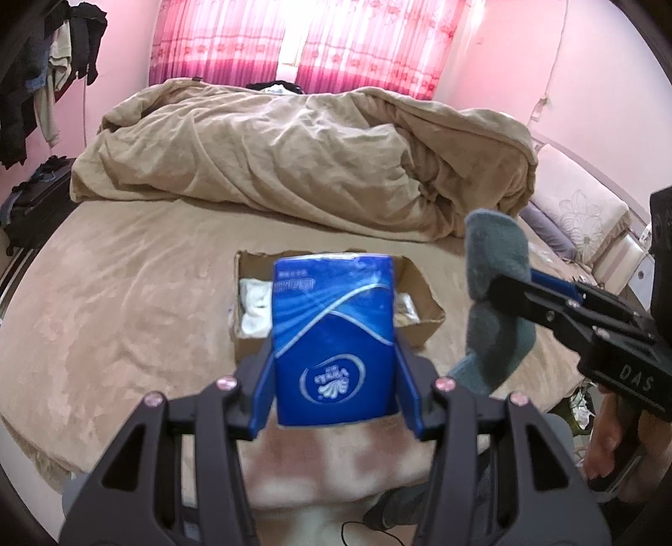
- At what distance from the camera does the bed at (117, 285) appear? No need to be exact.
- 28 cm
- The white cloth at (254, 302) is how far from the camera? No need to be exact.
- 29 cm
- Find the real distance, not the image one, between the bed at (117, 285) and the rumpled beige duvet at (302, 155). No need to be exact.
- 39 cm
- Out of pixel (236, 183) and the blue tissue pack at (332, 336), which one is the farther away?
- pixel (236, 183)
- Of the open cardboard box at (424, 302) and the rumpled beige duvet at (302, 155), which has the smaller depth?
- the open cardboard box
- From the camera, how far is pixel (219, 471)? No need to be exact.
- 4 cm
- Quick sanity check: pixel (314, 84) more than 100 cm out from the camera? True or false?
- true
